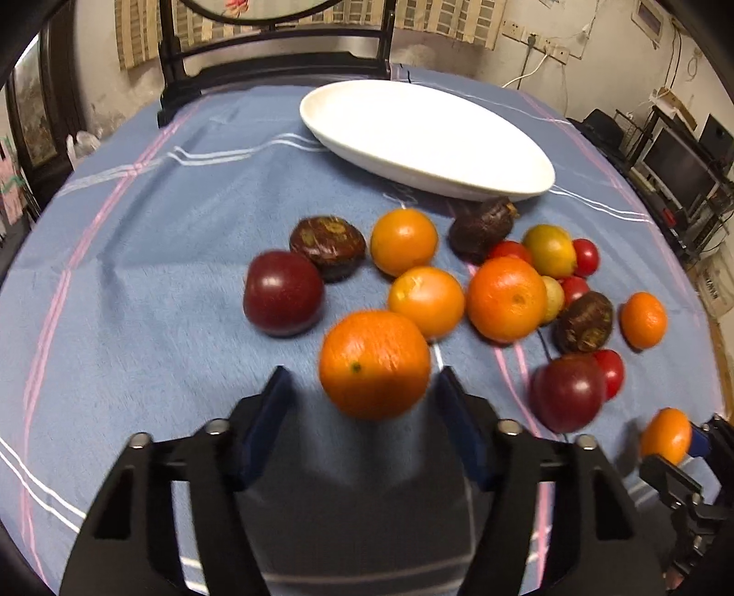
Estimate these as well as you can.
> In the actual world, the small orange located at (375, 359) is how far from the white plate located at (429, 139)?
25.2 centimetres.
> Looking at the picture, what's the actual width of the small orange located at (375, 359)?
4.1 centimetres.
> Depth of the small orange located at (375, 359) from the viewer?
9.5 centimetres.
